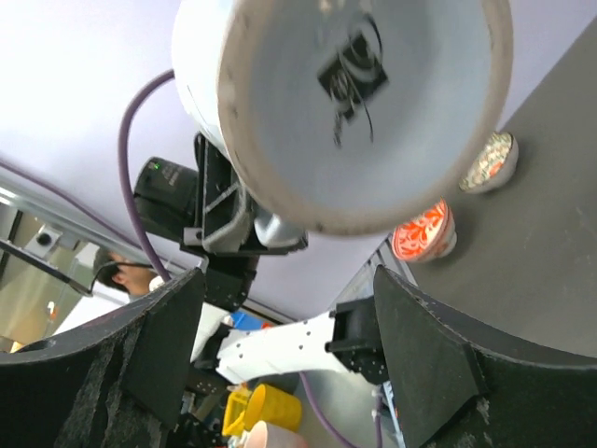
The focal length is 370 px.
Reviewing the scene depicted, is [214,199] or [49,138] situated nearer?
[214,199]

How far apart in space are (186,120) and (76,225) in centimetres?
30.1

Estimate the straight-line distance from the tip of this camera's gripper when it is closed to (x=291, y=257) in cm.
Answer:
62.0

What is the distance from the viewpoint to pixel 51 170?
0.66m

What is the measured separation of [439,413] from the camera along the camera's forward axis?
0.09 m

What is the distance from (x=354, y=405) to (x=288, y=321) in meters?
0.27

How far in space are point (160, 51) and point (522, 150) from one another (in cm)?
56.2

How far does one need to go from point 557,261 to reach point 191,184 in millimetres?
393

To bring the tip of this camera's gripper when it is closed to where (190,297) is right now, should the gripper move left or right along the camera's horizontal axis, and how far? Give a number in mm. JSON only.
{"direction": "left", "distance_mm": 35}

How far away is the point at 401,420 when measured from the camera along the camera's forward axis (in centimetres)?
11.4

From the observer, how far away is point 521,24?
55.8 centimetres

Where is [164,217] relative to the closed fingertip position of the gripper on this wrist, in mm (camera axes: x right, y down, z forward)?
(-108, -28, 156)

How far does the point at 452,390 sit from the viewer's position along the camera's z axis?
0.08 meters

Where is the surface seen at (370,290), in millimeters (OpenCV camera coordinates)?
(140, 123, 710)

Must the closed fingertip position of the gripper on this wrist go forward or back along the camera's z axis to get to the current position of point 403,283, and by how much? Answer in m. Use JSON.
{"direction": "back", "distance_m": 0.028}

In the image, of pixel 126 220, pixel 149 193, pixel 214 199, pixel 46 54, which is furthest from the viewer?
pixel 126 220

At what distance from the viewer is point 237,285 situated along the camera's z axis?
0.34 meters

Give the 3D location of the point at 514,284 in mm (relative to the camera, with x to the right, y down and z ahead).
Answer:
(259, 68, 434)

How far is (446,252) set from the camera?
0.56 meters

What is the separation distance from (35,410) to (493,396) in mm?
73

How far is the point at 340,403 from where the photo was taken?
628 millimetres

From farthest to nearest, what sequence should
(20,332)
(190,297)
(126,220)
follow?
(20,332)
(126,220)
(190,297)

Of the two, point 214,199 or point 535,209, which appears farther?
point 535,209

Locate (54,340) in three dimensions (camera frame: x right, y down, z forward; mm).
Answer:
(-52, 24, 78)

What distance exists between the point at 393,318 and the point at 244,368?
0.44 m

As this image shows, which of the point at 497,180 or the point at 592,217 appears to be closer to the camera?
the point at 592,217

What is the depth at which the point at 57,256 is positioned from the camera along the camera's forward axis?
2.275 ft
